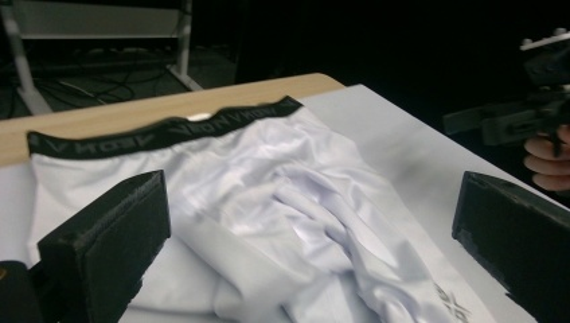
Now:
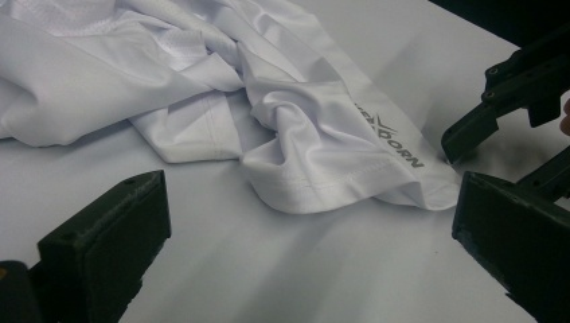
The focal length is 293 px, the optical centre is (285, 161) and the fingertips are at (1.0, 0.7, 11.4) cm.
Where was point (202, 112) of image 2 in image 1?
[323, 290]
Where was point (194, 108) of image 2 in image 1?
[317, 287]
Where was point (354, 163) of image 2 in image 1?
out of view
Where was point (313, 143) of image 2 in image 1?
out of view
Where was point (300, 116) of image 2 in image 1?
[403, 312]
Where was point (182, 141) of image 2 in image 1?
[312, 318]
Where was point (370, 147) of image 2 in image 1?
out of view
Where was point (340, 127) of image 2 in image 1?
[432, 320]
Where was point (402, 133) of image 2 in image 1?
[476, 316]
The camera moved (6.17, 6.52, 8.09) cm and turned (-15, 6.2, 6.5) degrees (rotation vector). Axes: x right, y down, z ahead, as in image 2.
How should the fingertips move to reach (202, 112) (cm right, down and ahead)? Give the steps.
In image 1: (323, 290)
Lens distortion: small
With the camera's turn undone = (323, 290) rotated by (15, -6.2, -6.5) degrees = (298, 203)
Parallax in x = 298 − 202 = 96 px
Pixels from centre = 298 − 285 = 13 px
Depth = (focal length × move right − pixels from centre × move ahead) / parallax = (293 × 6.17 − 13 × 8.09) / 96 = (1807.81 − 105.17) / 96 = 1702.64 / 96 = 17.7 cm
Right of the camera = (x − centre x) × depth / focal length = (202 − 285) × 17.7 / 293 = -5.0 cm
Down from the camera = (y − centre y) × depth / focal length = (112 − 161) × 17.7 / 293 = -3.0 cm
Offset = (right, down, depth) − fingertips = (-5.0, -3.0, 17.7) − (1.0, 0.7, 11.4) = (-6.0, -3.7, 6.3) cm
Is that point where the fingertips would close? no
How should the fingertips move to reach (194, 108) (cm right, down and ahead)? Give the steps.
In image 1: (317, 287)
Lens distortion: small
With the camera's turn undone = (317, 287) rotated by (15, -6.2, -6.5) degrees = (293, 201)
Parallax in x = 293 − 194 = 99 px
Pixels from centre = 293 − 285 = 8 px
Depth = (focal length × move right − pixels from centre × move ahead) / parallax = (293 × 6.17 − 8 × 8.09) / 99 = (1807.81 − 64.72) / 99 = 1743.09 / 99 = 17.6 cm
Right of the camera = (x − centre x) × depth / focal length = (194 − 285) × 17.6 / 293 = -5.5 cm
Down from the camera = (y − centre y) × depth / focal length = (108 − 161) × 17.6 / 293 = -3.2 cm
Offset = (right, down, depth) − fingertips = (-5.5, -3.2, 17.6) − (1.0, 0.7, 11.4) = (-6.5, -3.9, 6.2) cm
Is that point where the fingertips would close? no
